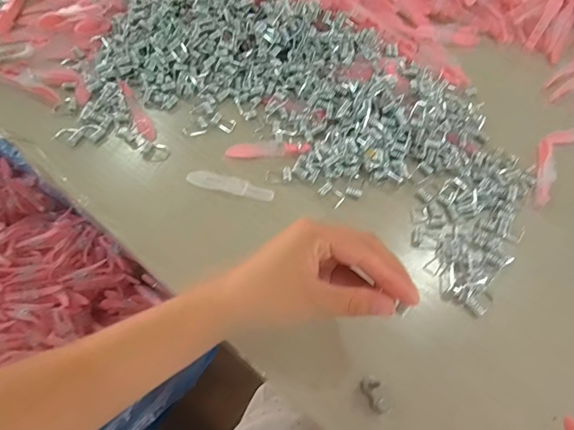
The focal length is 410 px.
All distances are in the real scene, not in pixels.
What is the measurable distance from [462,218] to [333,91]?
17.1 cm

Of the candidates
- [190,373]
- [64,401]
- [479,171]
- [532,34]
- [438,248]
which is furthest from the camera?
[190,373]

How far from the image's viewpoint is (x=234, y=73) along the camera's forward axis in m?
0.427

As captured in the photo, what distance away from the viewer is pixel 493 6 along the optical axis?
48.9 centimetres

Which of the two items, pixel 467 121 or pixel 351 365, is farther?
pixel 467 121

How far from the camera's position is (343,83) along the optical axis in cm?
40.9

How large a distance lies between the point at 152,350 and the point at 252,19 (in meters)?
0.342

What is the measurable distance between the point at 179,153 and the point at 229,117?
63 millimetres

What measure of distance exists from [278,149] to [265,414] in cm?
34.8

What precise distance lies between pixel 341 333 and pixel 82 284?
0.530m

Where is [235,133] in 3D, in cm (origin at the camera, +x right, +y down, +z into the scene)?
(-5.0, -7.9, 40.2)

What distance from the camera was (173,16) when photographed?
43.9 cm

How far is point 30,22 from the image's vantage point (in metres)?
0.459

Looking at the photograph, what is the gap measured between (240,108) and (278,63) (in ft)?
0.205

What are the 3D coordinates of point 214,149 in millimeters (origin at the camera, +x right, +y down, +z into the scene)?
(-69, -62, 393)

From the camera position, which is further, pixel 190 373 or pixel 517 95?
pixel 190 373

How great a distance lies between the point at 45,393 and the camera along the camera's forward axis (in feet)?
0.857

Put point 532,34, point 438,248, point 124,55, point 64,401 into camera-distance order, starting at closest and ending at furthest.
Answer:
point 64,401
point 438,248
point 124,55
point 532,34

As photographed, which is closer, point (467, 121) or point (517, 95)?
point (467, 121)

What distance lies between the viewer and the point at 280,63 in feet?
1.391

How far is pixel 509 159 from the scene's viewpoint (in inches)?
15.42

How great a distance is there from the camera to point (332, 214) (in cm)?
36.6

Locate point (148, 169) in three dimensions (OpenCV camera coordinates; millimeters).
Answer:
(-127, -42, 381)
